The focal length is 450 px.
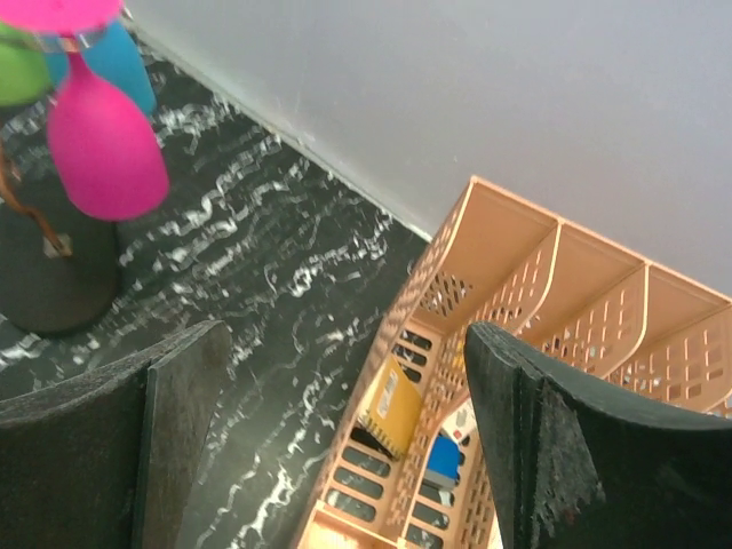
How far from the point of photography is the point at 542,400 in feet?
0.29

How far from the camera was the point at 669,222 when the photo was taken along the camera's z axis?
0.50 m

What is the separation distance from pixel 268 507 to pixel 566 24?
1.854 ft

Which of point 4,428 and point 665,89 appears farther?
point 665,89

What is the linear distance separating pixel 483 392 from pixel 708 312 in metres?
0.36

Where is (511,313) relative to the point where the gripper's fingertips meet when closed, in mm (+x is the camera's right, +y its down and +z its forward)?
(133, 14, 239)

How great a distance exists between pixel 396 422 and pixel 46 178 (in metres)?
0.54

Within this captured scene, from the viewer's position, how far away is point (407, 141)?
2.031ft

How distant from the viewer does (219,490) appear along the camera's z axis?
0.46 metres

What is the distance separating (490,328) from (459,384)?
1.073 ft

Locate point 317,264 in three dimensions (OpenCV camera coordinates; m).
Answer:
(-0.068, -0.019, 0.615)

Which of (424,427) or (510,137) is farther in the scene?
(510,137)

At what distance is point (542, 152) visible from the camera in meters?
0.52

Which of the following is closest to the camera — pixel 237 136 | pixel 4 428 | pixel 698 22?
pixel 4 428

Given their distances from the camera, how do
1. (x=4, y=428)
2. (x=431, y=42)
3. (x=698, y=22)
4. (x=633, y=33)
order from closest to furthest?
(x=4, y=428)
(x=698, y=22)
(x=633, y=33)
(x=431, y=42)

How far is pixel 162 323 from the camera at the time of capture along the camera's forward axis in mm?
530

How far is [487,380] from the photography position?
125 millimetres

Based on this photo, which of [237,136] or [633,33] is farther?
[237,136]

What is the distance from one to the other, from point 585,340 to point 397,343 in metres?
0.24

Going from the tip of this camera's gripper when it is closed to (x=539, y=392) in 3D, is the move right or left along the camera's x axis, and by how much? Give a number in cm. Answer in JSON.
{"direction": "right", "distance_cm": 4.3}

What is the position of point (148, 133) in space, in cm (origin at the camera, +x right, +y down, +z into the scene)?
(-17.8, -11.9, 36.4)

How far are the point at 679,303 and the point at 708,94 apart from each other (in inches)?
7.58

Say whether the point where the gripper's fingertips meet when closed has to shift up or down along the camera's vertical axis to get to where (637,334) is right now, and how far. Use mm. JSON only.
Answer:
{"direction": "down", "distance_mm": 25}

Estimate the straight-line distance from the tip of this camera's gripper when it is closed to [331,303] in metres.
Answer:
0.45

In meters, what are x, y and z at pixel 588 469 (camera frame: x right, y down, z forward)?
(0.036, 0.031, 0.072)

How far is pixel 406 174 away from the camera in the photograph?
65.7 cm

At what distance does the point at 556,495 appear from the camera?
0.273ft
